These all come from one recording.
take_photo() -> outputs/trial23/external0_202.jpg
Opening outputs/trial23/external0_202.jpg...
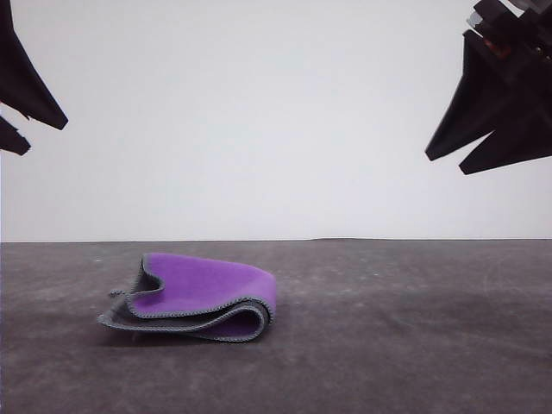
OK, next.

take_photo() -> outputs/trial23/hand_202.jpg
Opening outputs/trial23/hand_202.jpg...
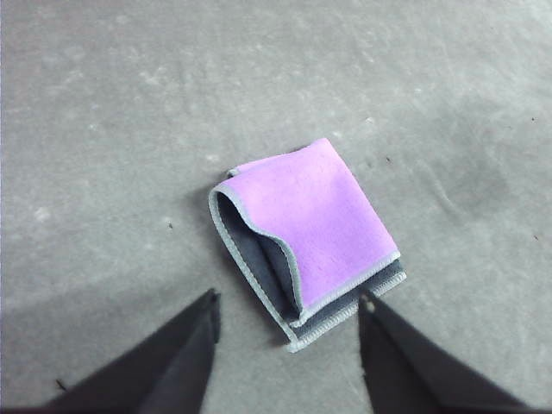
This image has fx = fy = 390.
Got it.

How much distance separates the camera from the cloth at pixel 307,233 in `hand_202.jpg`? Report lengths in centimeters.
The camera is 27.8 centimetres from the cloth at pixel 307,233 in `hand_202.jpg`.
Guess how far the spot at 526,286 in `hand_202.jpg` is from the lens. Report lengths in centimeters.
Roughly 36.3 centimetres.
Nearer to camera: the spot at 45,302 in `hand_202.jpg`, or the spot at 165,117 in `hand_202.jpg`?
The spot at 45,302 in `hand_202.jpg`, it seems.
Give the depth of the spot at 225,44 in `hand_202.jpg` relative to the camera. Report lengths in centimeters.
Maybe 38.9 centimetres.
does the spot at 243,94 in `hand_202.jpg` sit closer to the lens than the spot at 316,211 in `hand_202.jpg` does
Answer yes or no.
No
